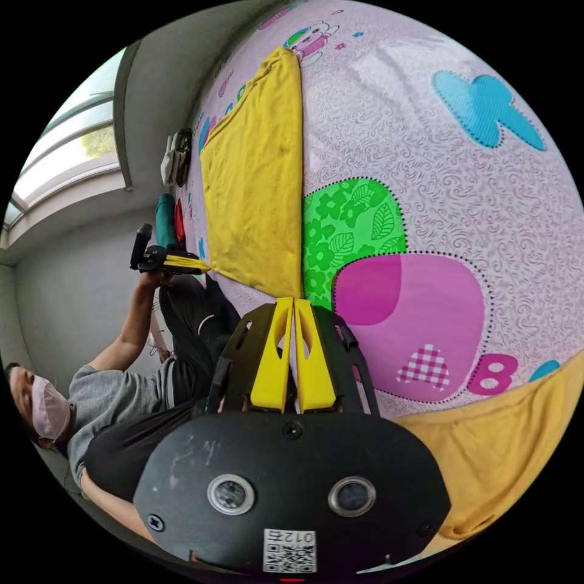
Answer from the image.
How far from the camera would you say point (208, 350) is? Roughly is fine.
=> Point (208, 350) appears at a camera distance of 17 inches.
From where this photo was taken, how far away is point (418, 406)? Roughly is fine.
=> Looking through the camera, point (418, 406) is about 5 inches away.
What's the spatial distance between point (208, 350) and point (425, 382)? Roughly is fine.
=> Measured in 3D, the distance from point (208, 350) to point (425, 382) is 19 inches.
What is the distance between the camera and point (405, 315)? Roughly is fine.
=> Relative to the camera, point (405, 315) sits at a depth of 5 inches.
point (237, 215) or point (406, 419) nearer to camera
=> Between point (237, 215) and point (406, 419), the lens is nearest to point (406, 419).
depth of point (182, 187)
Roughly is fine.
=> Point (182, 187) lies at roughly 29 inches from the camera.
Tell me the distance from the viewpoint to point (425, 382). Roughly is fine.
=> In this image, the depth of point (425, 382) is roughly 4 inches.
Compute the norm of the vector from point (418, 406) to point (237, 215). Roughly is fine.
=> Measured point to point, point (418, 406) and point (237, 215) are 13 inches apart.
